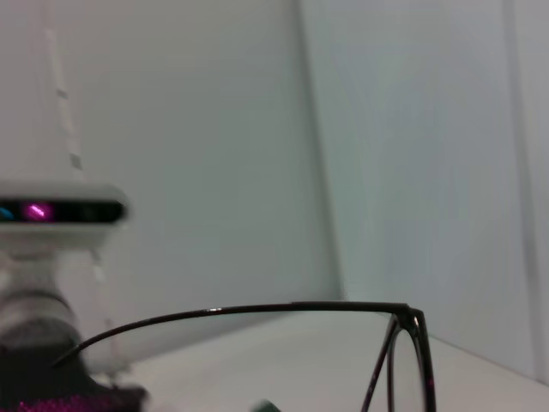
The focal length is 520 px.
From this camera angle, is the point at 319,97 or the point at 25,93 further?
the point at 319,97

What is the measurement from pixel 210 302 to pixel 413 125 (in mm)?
434

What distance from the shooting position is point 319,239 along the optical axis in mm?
930

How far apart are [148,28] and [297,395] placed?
537 millimetres

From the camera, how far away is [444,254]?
2.100 ft

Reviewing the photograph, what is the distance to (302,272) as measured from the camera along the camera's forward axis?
92.3 centimetres

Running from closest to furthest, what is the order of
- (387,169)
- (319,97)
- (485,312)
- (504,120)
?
1. (504,120)
2. (485,312)
3. (387,169)
4. (319,97)

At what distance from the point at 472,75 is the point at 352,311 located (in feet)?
1.443

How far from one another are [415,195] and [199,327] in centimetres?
41.5

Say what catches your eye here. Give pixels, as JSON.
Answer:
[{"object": "glasses", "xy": [403, 342]}]

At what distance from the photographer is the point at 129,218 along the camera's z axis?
0.775 meters

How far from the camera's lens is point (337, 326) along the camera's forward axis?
0.808 meters

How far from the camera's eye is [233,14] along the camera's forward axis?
80.0 centimetres

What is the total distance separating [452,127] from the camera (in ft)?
1.893

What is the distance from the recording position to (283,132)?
868mm

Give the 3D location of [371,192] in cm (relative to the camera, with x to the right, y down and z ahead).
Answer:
(13.4, -2.2, 76.1)

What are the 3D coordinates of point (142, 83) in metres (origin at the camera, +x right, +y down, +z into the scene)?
(-0.199, -0.179, 0.755)

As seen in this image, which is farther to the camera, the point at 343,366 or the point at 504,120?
the point at 343,366
